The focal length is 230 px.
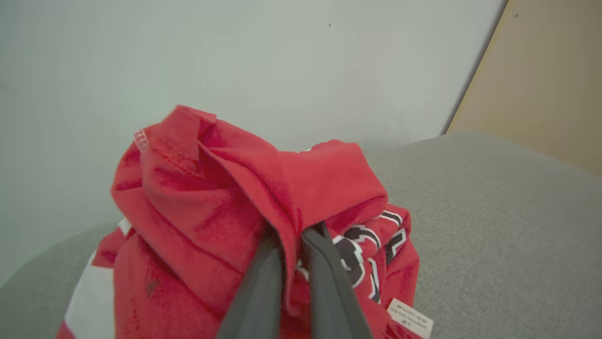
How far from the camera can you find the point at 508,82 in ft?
2.417

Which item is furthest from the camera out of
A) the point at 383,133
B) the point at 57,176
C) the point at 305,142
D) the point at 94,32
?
the point at 383,133

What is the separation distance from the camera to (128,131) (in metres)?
0.368

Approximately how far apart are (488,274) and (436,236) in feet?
0.169

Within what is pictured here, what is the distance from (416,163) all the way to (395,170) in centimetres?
5.1

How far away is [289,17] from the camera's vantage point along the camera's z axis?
0.398m

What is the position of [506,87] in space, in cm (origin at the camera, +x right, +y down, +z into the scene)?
(70.7, -34.3, 74.4)

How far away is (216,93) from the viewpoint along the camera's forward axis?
40.9 cm

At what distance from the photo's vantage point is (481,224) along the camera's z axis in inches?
9.67

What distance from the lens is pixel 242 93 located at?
433mm

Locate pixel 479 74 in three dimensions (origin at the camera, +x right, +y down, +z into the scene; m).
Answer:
(0.601, -0.378, 0.735)

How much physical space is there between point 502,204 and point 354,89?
16.02 inches

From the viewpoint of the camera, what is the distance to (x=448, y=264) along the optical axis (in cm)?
19.8

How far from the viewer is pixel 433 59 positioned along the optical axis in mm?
652

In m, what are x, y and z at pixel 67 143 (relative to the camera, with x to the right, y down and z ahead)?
(-0.351, -0.067, 0.332)

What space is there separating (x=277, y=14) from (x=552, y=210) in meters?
0.504

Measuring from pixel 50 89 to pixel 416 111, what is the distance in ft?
2.865

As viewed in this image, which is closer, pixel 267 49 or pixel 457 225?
pixel 457 225

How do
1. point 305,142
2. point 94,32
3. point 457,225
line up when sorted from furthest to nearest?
point 305,142
point 94,32
point 457,225

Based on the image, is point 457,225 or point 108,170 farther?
point 108,170

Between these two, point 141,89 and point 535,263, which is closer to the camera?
point 535,263

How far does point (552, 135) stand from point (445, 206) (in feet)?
2.684

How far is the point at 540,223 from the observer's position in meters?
0.255
